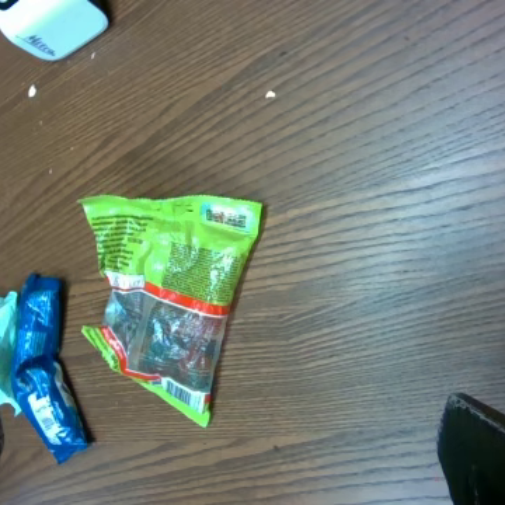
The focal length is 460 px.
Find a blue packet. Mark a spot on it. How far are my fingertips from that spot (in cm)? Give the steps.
Where the fingertips would meet: at (216, 417), depth ~ 9.5 cm
Blue packet: at (42, 393), depth ~ 44.4 cm
Ahead = object depth - fingertip depth = 44.4 - 9.5 = 34.9 cm
Right of the fingertips ~ -17.1 cm
Down from the fingertips ~ 10.5 cm
Straight-line distance = sqrt(ahead**2 + right**2 + down**2) = sqrt(34.9**2 + (-17.1)**2 + 10.5**2) = 40.3 cm
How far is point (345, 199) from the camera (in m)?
0.317
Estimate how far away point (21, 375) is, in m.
0.445
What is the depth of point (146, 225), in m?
0.361
